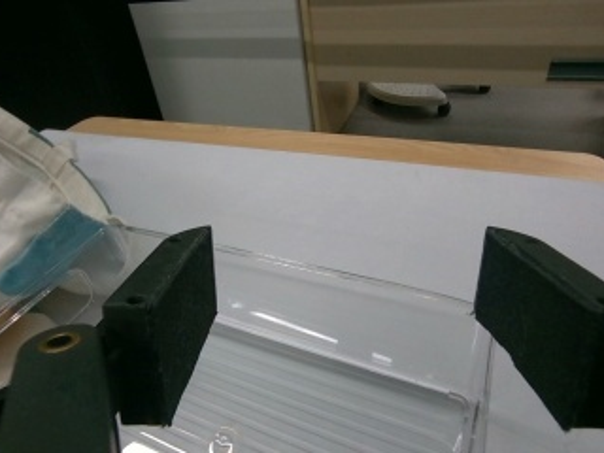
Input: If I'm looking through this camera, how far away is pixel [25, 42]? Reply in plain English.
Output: Seen from the camera, pixel [25, 42] lies at a depth of 53.8 inches.
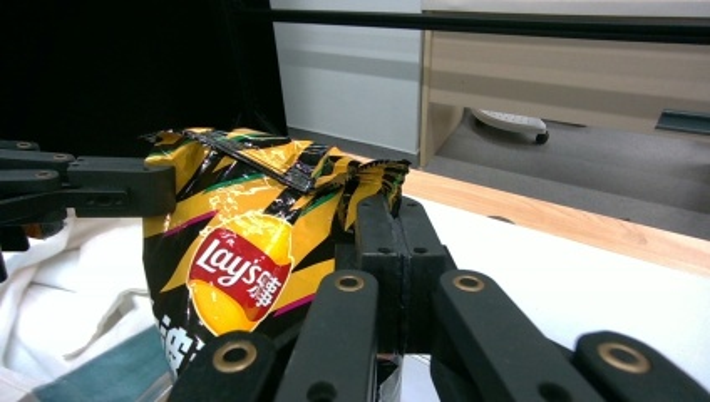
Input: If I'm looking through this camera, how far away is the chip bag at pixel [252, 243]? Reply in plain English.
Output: Seen from the camera, the chip bag at pixel [252, 243] lies at a depth of 5.8 inches.
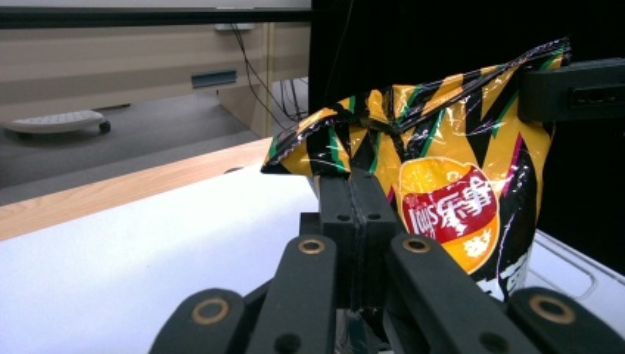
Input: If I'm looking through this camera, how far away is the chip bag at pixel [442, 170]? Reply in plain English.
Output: Seen from the camera, the chip bag at pixel [442, 170] lies at a depth of 5.8 inches.
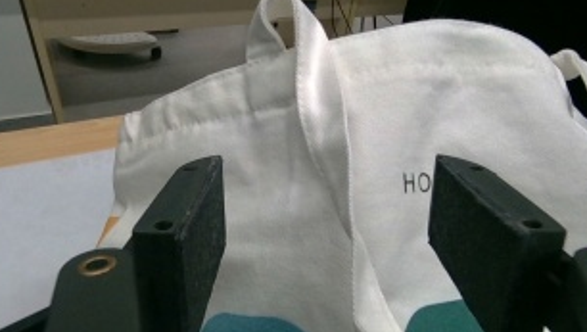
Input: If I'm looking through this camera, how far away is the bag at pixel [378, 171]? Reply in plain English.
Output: Seen from the camera, the bag at pixel [378, 171] lies at a depth of 7.4 inches.
